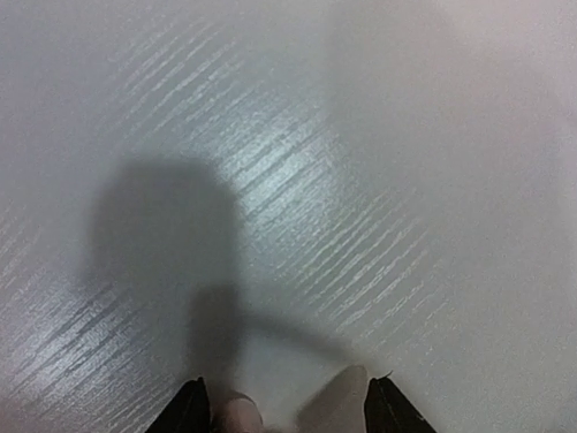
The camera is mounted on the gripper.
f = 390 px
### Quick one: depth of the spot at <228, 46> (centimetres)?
About 9.8 cm

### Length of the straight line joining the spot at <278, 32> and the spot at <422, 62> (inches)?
About 1.7 in

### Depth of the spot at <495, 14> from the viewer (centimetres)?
About 11.3 cm

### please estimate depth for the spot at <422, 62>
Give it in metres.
About 0.108 m

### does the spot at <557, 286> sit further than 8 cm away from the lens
Yes

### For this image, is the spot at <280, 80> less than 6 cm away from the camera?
No

